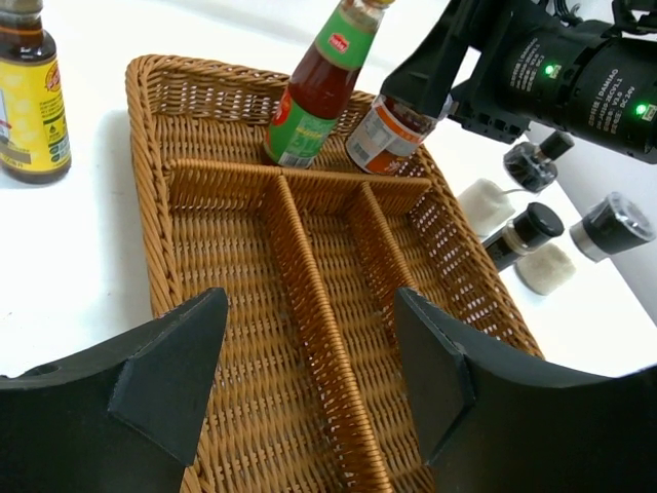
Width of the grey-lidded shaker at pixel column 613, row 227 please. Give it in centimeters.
7.0
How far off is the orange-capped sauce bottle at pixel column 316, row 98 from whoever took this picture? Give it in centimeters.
31.9
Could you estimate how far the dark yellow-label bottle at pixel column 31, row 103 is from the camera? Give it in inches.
9.4
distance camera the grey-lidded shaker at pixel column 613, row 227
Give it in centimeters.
40.5
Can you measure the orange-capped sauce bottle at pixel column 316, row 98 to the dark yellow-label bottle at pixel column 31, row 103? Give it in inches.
7.6
